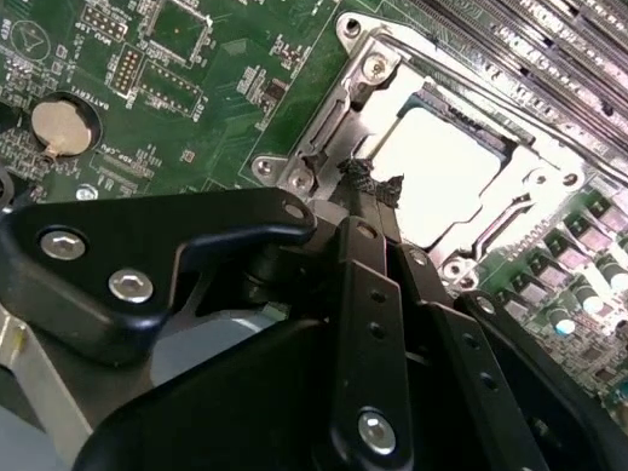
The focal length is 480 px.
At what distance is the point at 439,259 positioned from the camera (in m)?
0.182

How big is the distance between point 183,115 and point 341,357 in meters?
0.120

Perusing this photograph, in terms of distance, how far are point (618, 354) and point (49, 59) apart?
0.257m

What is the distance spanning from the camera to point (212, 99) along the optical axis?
0.161 metres

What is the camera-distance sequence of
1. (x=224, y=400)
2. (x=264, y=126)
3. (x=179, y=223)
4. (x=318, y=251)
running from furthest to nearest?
(x=264, y=126) > (x=318, y=251) > (x=179, y=223) > (x=224, y=400)

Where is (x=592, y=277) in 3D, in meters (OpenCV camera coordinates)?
(0.113, 0.017, 0.191)

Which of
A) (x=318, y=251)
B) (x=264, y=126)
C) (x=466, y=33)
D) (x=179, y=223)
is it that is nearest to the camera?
(x=179, y=223)

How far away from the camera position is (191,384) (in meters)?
0.066

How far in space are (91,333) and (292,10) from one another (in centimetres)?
11.5

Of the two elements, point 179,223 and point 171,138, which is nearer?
point 179,223

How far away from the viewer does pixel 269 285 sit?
0.110 meters

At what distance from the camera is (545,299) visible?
0.198m

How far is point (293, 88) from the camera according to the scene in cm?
15.7

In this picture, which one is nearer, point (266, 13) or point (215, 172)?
point (266, 13)

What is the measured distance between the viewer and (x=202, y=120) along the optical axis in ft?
0.541

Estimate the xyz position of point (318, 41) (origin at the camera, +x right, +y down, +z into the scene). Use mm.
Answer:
(2, -60, 149)

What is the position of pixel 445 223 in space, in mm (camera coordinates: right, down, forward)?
(48, -4, 173)

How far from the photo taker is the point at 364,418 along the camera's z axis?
0.064m

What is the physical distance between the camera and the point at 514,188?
16.7 centimetres

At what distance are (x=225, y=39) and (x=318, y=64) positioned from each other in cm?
3.0

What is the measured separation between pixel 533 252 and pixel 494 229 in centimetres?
2.4

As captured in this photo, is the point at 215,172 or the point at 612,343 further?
the point at 612,343

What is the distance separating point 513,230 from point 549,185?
0.074ft
